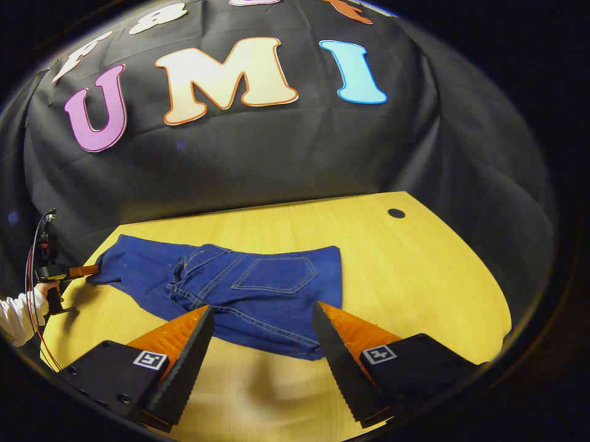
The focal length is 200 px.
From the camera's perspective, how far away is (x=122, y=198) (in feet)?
1.595

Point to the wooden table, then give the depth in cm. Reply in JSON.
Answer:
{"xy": [420, 270], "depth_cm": 33.9}

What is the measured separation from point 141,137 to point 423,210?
898 mm

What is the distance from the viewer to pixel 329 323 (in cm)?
11.2

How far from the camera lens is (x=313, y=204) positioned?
62.0 cm

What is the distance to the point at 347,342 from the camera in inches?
3.40

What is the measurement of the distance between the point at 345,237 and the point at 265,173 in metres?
0.293

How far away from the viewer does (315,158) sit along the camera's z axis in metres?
0.540

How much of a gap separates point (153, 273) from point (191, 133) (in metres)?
0.415

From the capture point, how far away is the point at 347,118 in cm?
48.2

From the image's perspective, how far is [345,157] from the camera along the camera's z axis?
21.87 inches

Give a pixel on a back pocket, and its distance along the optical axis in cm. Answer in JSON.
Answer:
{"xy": [278, 274], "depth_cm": 32.2}

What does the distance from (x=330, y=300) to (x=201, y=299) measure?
0.648 ft

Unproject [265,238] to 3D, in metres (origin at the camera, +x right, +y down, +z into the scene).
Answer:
(-0.070, 0.048, 0.477)

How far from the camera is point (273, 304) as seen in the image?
0.261m

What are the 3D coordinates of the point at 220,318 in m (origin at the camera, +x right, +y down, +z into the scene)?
(-0.102, 0.164, 0.242)

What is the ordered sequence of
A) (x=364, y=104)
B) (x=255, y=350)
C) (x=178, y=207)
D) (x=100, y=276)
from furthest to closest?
(x=178, y=207)
(x=364, y=104)
(x=100, y=276)
(x=255, y=350)

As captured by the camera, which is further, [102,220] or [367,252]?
[102,220]

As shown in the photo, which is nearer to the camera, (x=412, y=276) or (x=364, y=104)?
(x=412, y=276)

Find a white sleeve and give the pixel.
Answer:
(11, 312)

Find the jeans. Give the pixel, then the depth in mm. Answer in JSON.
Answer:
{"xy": [236, 291], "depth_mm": 273}
